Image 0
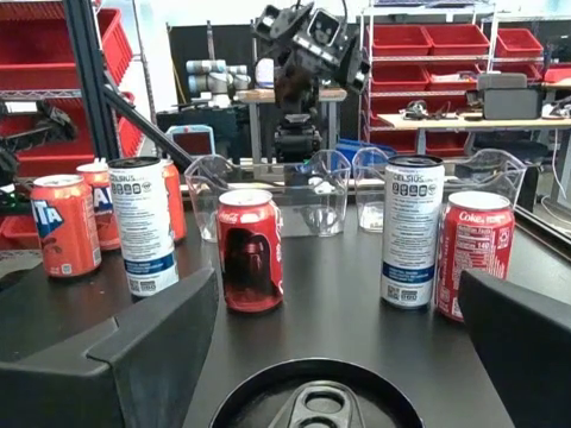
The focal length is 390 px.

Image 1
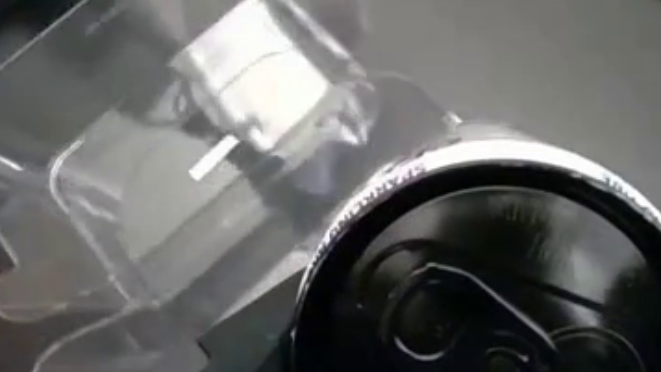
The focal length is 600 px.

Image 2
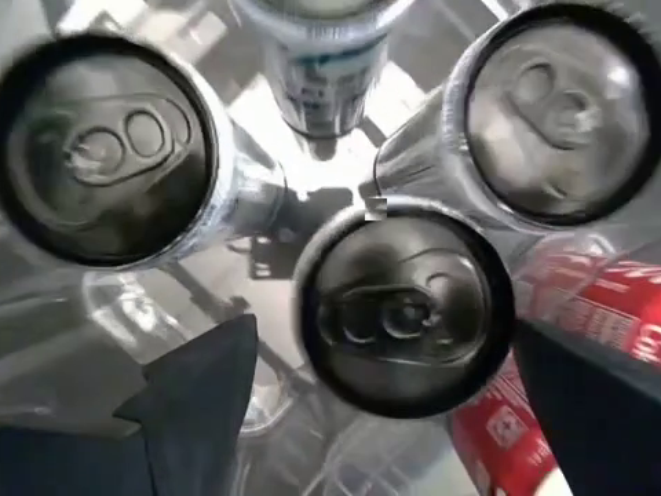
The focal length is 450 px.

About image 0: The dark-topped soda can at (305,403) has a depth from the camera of eleven centimetres.
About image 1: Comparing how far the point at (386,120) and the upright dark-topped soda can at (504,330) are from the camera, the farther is the point at (386,120).
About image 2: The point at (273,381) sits twenty-eight centimetres from the camera.
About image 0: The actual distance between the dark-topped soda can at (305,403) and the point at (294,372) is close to twenty-four centimetres.
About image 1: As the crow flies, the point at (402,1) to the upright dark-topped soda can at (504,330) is forty-one centimetres.
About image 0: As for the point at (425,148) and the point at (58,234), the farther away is the point at (425,148).
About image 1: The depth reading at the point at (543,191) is seven centimetres.
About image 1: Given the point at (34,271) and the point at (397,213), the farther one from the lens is the point at (34,271).
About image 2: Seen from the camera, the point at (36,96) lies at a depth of ten centimetres.
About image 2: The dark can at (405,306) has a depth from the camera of ten centimetres.
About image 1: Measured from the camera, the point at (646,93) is thirty-eight centimetres away.
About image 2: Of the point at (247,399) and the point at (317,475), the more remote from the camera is the point at (317,475).
